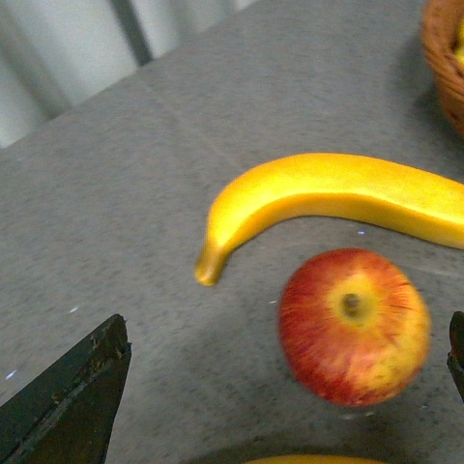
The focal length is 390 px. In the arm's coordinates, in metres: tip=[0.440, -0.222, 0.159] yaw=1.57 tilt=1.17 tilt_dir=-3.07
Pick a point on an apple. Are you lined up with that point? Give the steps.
Apple: at (355, 324)
Where the gripper would land if lowered vertically: (297, 420)
Offset right in the picture ≈ 0.028 m
Offset up in the picture ≈ 0.024 m
Picture right, in the arm's axes = (cos(yaw), sin(yaw)) = (cos(1.57), sin(1.57)) = (0.001, 1.000)
Picture up, in the arm's axes = (-sin(yaw), cos(yaw)) = (-1.000, 0.001)
Move = offset right × picture right + offset up × picture up = 0.028 × (0.001, 1.000) + 0.024 × (-1.000, 0.001) = (-0.024, 0.028) m
New position = tip + move = (0.440, -0.222) + (-0.024, 0.028) = (0.416, -0.194) m
Distance to move = √((-0.024)² + 0.028²) = 0.037 m
Lined up (within 0.02 m)? 0.037 ≥ 0.02, so no
